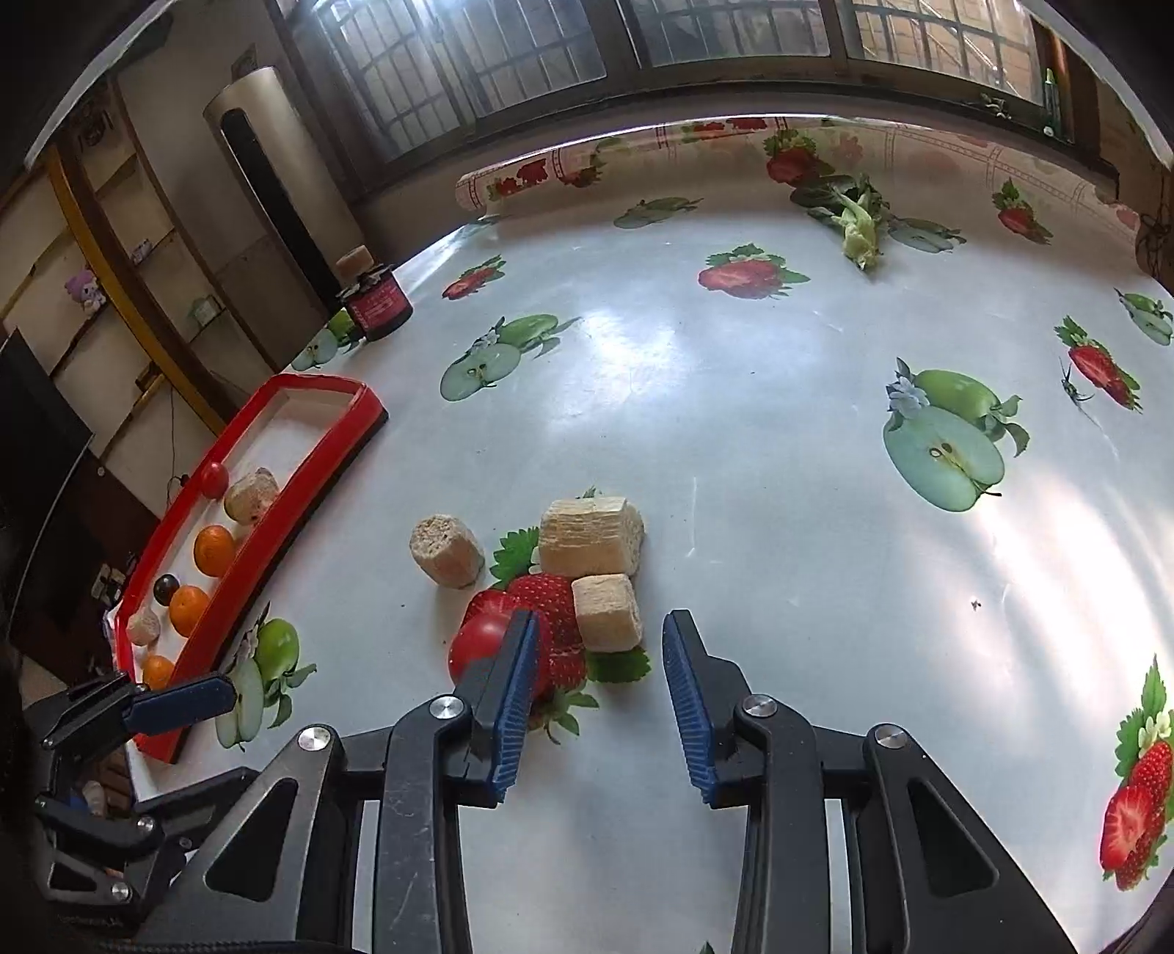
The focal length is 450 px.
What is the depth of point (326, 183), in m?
1.274
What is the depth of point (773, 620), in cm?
13.6
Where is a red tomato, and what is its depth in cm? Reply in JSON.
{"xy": [478, 641], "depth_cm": 13.2}
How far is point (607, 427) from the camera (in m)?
0.210
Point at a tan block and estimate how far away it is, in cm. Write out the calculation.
Location: (605, 601)
Opposite edges: (599, 575), (614, 651)
Size in the image = √((614 - 599)² + (651 - 575)²) = 77 px
True size ≈ 2.4 cm
Distance = focal length · true size / size in the image = 450 · 2.4 / 77 = 14.0 cm
